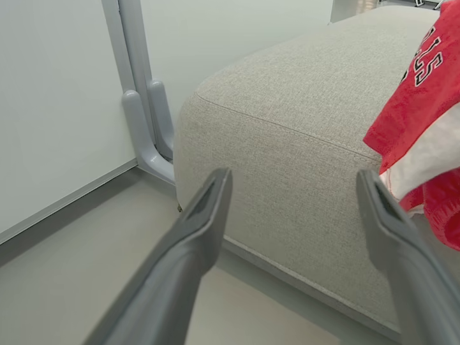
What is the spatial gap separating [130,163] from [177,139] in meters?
0.313

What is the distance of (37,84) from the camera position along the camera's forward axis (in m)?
0.587

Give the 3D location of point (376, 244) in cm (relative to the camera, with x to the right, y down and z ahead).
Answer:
(4.7, 2.3, 9.2)

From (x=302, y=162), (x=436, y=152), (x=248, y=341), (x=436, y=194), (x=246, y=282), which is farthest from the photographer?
(x=246, y=282)

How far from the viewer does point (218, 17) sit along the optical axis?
0.846 m

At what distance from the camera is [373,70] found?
459mm

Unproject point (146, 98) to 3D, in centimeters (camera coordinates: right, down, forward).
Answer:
(-19.0, -17.2, 77.4)

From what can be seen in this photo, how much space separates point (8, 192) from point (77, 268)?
185 millimetres

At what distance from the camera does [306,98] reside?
16.33 inches

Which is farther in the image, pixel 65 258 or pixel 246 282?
pixel 65 258

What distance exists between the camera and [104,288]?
604 millimetres

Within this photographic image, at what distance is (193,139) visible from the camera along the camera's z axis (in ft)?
1.600

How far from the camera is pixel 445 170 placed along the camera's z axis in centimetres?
19.7

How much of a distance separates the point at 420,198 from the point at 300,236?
194mm

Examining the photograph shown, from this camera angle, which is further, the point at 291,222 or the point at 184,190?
the point at 184,190

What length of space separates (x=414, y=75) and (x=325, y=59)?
0.301m

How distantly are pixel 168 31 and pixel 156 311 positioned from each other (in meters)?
0.778

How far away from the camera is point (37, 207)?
0.663 metres

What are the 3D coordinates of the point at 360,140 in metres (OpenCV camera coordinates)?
(0.156, -0.039, 0.351)

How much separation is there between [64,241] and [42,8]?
0.442 meters

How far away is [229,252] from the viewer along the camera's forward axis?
2.143 feet

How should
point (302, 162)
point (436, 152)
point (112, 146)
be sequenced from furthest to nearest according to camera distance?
point (112, 146)
point (302, 162)
point (436, 152)
